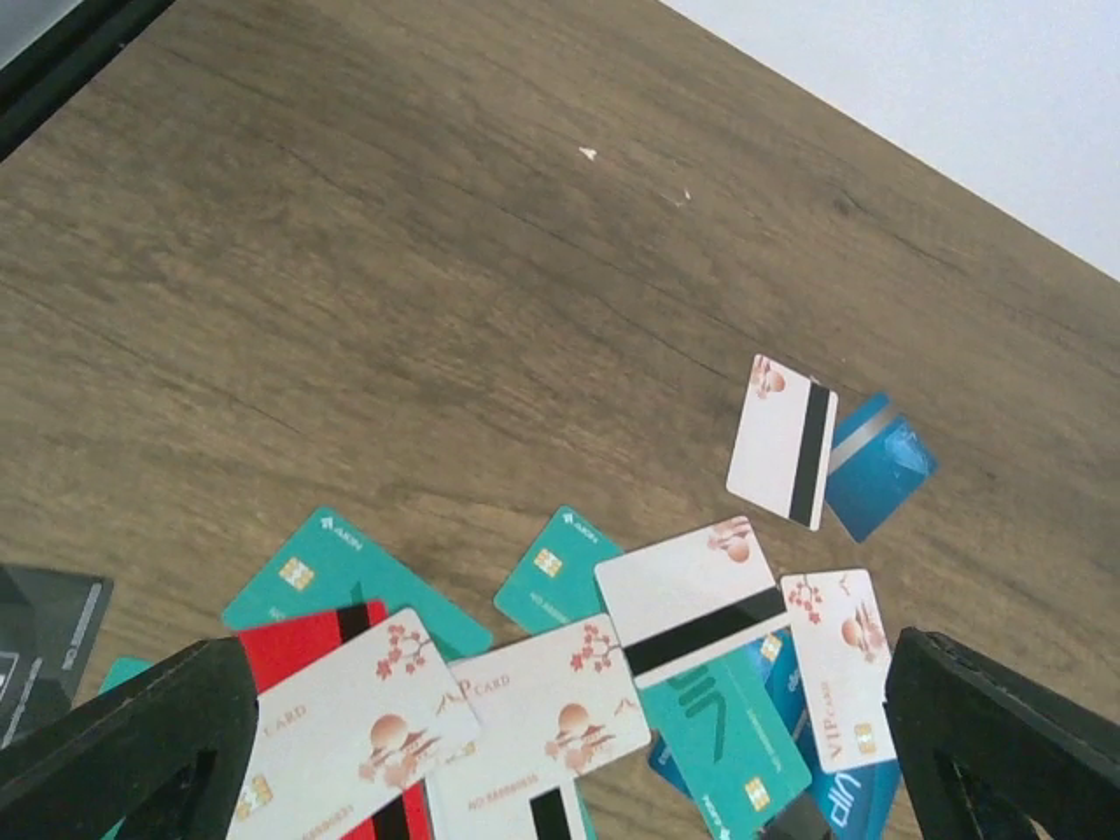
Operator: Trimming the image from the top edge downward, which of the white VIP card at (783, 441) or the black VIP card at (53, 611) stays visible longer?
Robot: the black VIP card
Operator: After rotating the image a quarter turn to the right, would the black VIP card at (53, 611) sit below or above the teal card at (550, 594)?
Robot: above
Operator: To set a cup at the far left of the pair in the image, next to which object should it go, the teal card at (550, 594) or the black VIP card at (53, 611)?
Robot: the black VIP card
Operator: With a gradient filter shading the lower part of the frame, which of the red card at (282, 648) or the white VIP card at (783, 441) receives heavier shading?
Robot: the red card
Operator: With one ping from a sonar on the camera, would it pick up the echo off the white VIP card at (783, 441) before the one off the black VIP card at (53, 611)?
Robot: no
